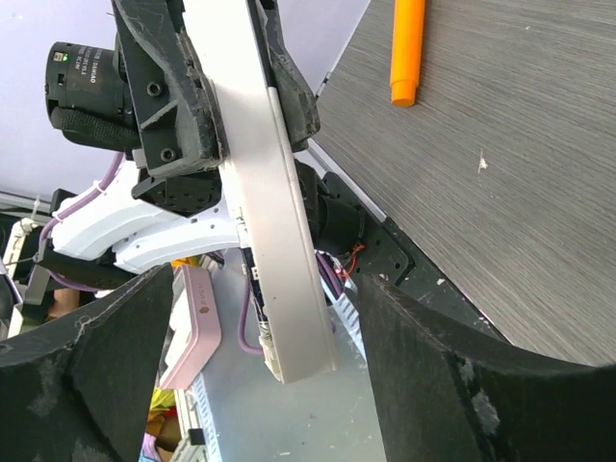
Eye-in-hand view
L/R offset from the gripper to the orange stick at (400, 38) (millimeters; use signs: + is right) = 148
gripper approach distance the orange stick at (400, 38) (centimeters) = 38.6
